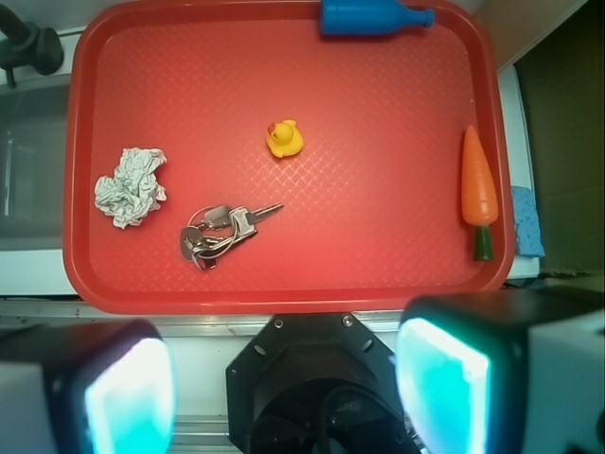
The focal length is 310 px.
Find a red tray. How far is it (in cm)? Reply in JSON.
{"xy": [379, 275], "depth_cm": 28.9}
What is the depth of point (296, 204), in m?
0.29
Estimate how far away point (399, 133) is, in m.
0.30
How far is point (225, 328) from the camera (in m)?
0.28
